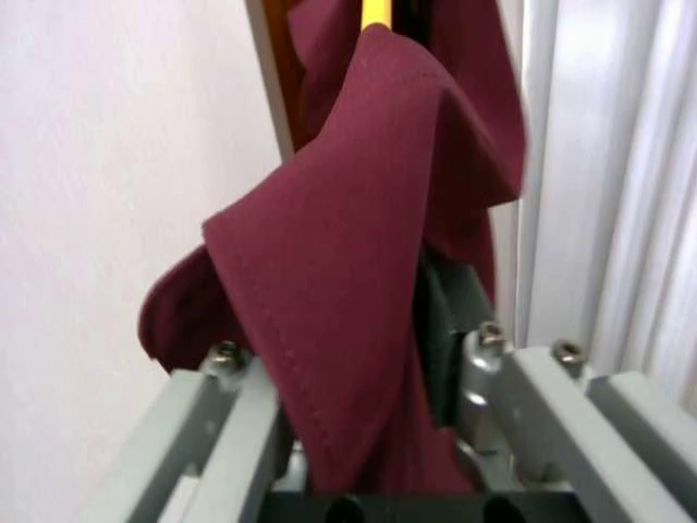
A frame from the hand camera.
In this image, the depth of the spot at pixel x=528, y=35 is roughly 46.1cm.
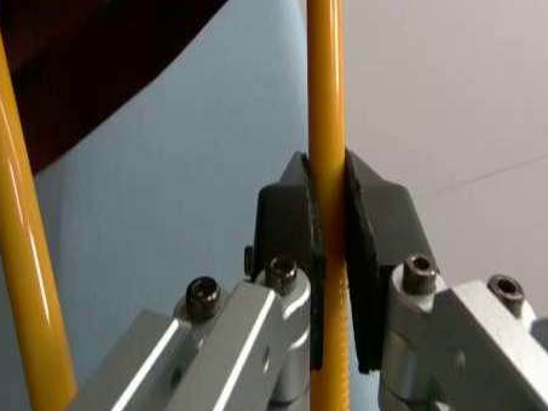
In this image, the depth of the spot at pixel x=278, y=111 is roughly 59.2cm.
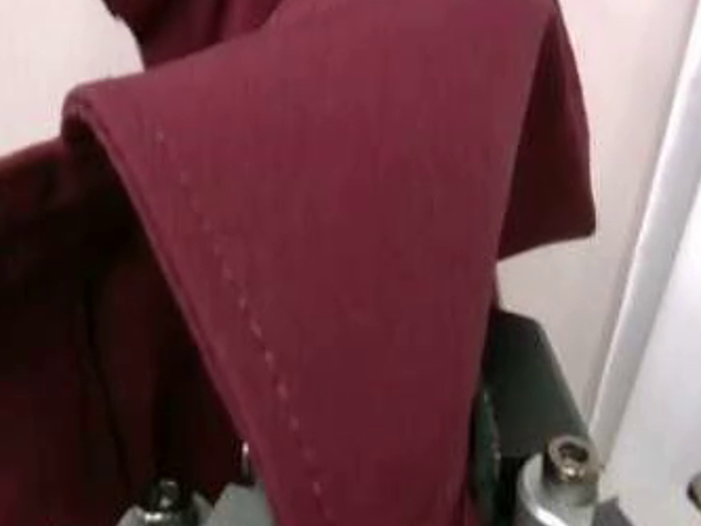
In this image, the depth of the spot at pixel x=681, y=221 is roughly 54.6cm.
